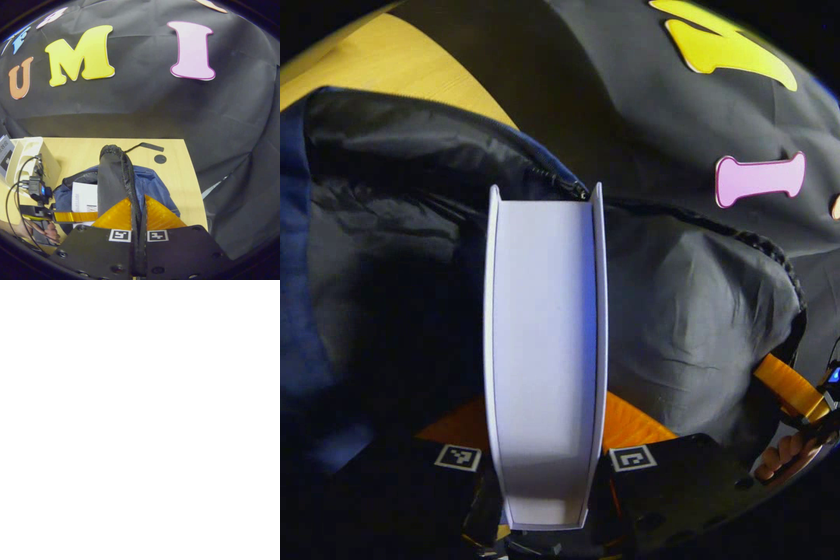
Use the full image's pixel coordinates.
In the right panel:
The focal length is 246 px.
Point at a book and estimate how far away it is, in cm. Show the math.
Pixel: (546, 350)
Edges: (483, 357), (608, 357)
Span in the image = 608 - 483 = 125 px
Real span ≈ 4.0 cm
Distance from the camera = focal length × real span / span in the image = 246 × 4.0 / 125 = 7.9 cm
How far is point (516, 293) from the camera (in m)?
0.080
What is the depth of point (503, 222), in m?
0.085
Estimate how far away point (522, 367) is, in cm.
7.5
